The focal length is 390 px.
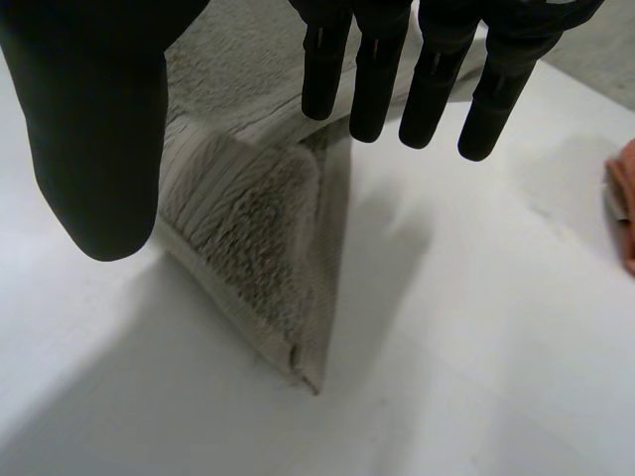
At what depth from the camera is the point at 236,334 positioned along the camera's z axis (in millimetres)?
158

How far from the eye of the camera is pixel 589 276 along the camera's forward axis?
243 millimetres

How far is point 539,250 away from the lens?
24.4 centimetres

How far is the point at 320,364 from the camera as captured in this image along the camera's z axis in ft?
0.525

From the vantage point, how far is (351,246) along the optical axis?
0.200 m
